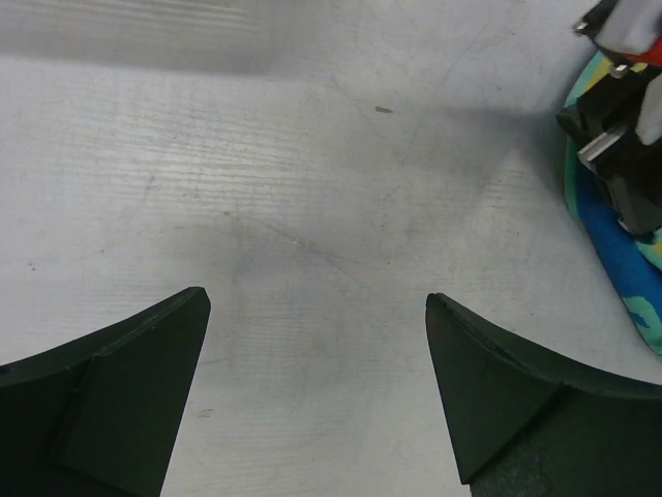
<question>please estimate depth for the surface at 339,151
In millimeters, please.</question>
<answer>266</answer>
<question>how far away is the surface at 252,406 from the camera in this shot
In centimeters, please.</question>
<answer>27.2</answer>
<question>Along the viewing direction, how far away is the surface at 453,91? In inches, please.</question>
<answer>11.1</answer>
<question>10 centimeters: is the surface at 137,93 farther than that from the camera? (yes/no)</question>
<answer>yes</answer>
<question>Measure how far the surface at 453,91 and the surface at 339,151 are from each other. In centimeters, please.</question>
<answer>9.3</answer>
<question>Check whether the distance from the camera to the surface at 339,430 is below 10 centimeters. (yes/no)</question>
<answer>no</answer>
